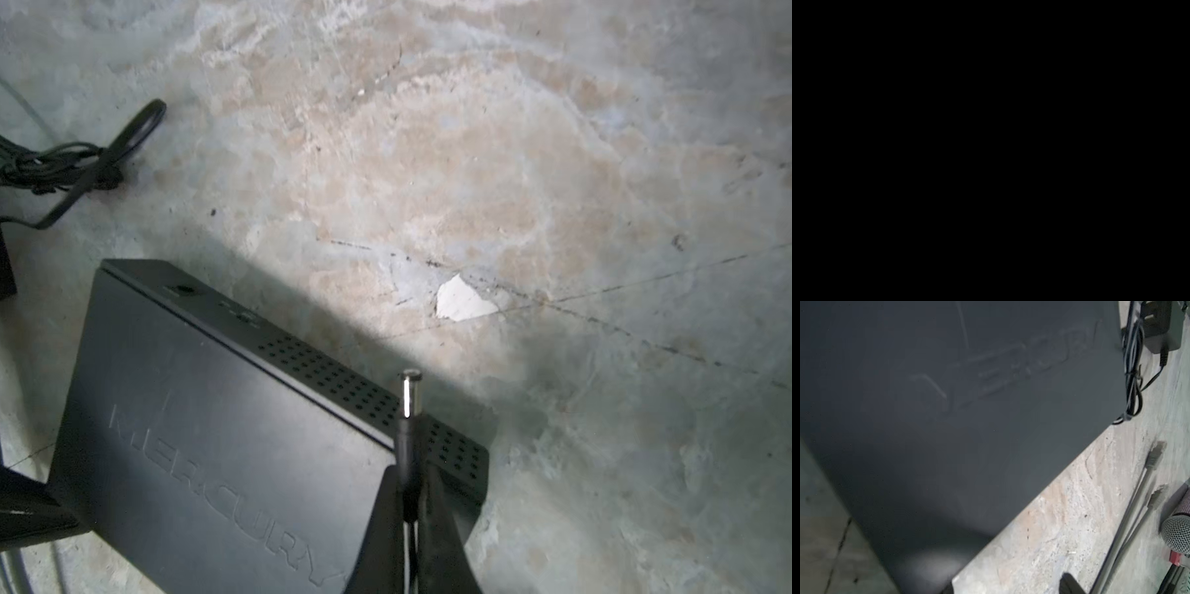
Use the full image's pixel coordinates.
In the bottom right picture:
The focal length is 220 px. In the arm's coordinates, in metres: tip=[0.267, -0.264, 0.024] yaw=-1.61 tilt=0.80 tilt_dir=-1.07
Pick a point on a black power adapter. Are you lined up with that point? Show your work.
Black power adapter: pixel (1162, 326)
Where the gripper would land if lowered vertically: (978, 566)
Gap right in the image ≈ 0.184 m
Gap up in the image ≈ 0.149 m
Image right, in the arm's axes = (cos(yaw), sin(yaw)) = (cos(-1.61), sin(-1.61)) = (-0.039, -0.999)
Image up, in the arm's axes = (-sin(yaw), cos(yaw)) = (0.999, -0.039)
Move = gap right · image right + gap up · image up = 0.184 · (-0.039, -0.999) + 0.149 · (0.999, -0.039) = (0.142, -0.190) m
Target = tip + move = (0.267, -0.264) + (0.142, -0.190) = (0.409, -0.454) m
Length of the move = √(0.142² + (-0.190)²) = 0.237 m
Lined up (within 0.02 m)? 0.237 ≥ 0.02, so no
